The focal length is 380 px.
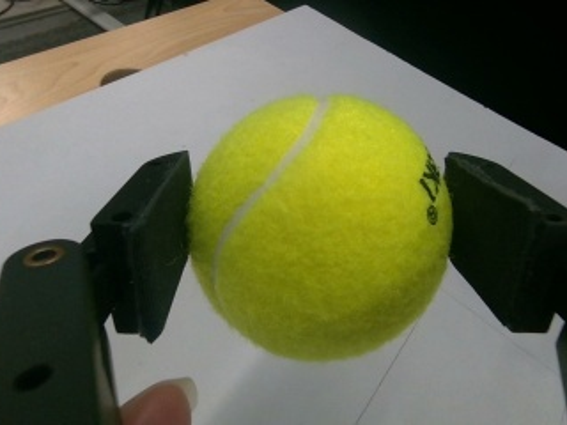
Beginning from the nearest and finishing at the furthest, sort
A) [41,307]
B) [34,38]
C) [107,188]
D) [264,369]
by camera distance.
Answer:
[41,307] < [264,369] < [107,188] < [34,38]

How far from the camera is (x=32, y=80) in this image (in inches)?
13.33

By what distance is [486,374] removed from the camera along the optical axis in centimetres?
22.1

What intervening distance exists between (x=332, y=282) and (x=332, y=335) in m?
0.01

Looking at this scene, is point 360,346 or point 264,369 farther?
point 264,369

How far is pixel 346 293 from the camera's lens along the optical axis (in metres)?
0.08

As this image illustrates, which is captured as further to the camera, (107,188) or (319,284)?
(107,188)

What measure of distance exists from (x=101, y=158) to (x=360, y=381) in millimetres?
222

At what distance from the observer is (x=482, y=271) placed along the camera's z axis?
9.2 centimetres

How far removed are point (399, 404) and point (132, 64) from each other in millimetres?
370

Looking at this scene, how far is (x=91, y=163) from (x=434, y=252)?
247 millimetres

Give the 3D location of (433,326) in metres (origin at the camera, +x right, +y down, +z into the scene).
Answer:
(0.092, 0.070, 0.234)

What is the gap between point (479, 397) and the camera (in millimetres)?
211

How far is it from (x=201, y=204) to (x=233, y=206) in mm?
12

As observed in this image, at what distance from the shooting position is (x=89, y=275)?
71 mm

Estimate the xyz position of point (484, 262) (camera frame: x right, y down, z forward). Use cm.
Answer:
(4.8, 1.2, 9.1)

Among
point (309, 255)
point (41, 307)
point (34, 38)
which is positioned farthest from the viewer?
point (34, 38)

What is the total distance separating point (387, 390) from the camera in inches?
8.05

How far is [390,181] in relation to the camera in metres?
0.09

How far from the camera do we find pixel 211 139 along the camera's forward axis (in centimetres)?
30.2

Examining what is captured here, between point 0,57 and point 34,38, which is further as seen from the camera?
point 34,38

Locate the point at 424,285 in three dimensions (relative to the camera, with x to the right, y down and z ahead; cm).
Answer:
(3.4, 1.8, 9.1)
